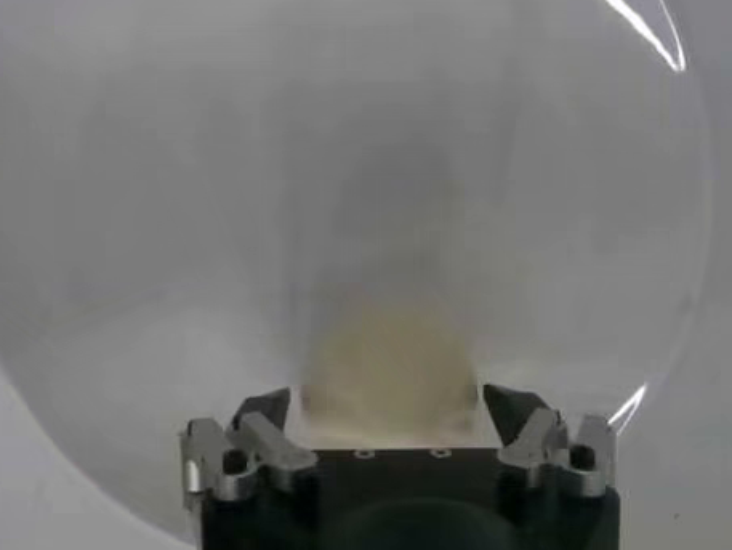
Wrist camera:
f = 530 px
Question: Looking at this photo, would you say point (542, 374) is nearer to the camera than point (39, 286)? Reply YES or NO.
Answer: NO

Question: Find the real distance, not the image one, between point (556, 156) and point (196, 404).
Answer: ~19.6 centimeters

Question: 10 centimeters: is point (196, 404) farther than that from the camera? Reply YES or NO.
Answer: YES

